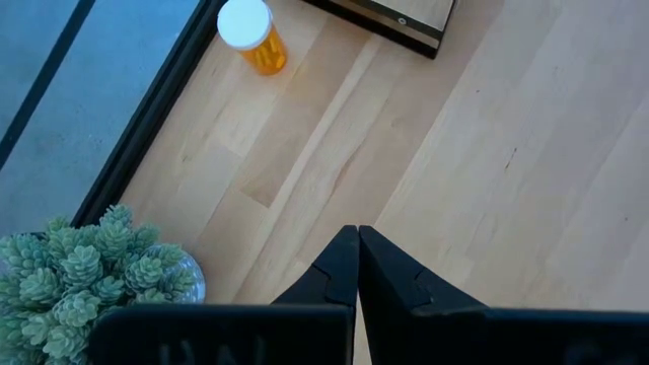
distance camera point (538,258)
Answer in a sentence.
By my estimate, point (538,258) is 27.8 cm from the camera.
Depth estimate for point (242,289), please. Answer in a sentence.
Along the camera's viewing axis, point (242,289) is 31.6 cm out.
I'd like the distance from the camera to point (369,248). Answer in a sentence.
Point (369,248) sits 8.5 cm from the camera.
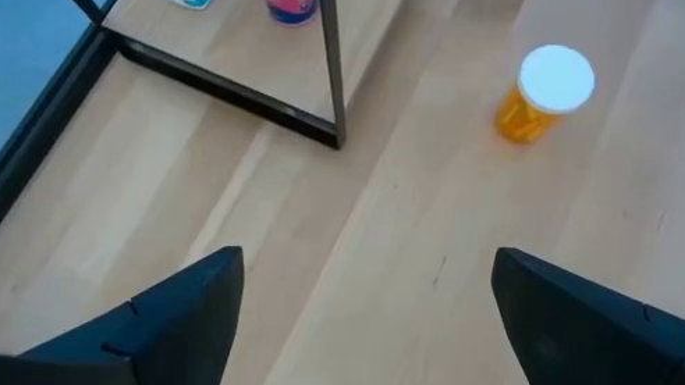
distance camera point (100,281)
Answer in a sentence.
By my estimate, point (100,281) is 32.4 cm from the camera.
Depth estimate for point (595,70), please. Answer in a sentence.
Along the camera's viewing axis, point (595,70) is 35.9 cm out.
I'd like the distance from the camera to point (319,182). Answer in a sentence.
Point (319,182) sits 34.0 cm from the camera.
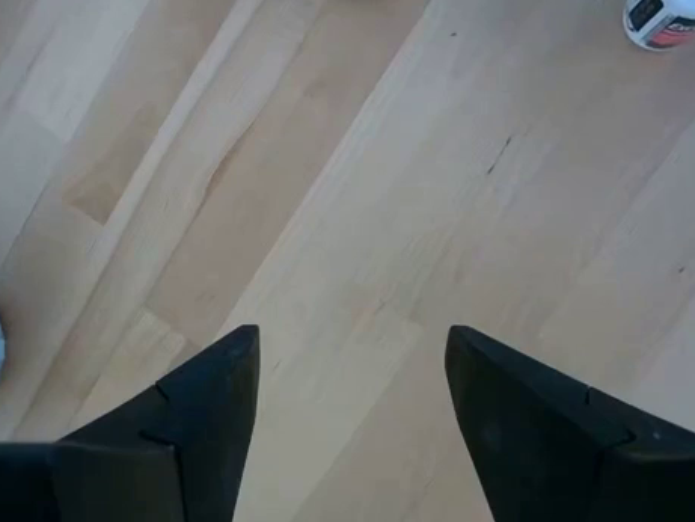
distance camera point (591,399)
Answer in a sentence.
By my estimate, point (591,399) is 7.4 cm from the camera.
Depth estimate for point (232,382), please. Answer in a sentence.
Along the camera's viewing axis, point (232,382) is 8.4 cm out.
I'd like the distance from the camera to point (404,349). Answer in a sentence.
Point (404,349) sits 26.2 cm from the camera.
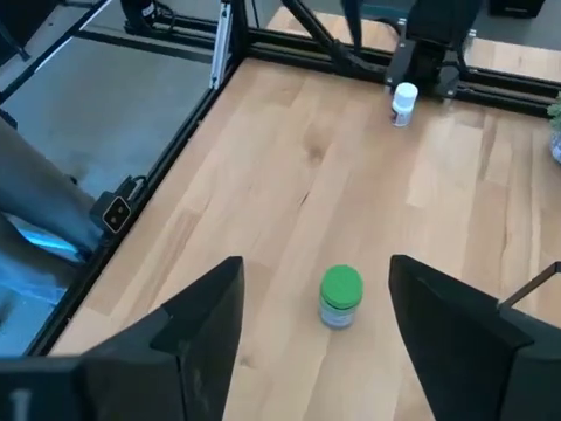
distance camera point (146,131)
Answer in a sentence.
By my estimate, point (146,131) is 181.4 cm from the camera.
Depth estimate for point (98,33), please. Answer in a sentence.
Along the camera's viewing axis, point (98,33) is 228.3 cm out.
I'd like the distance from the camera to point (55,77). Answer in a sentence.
Point (55,77) sits 208.6 cm from the camera.
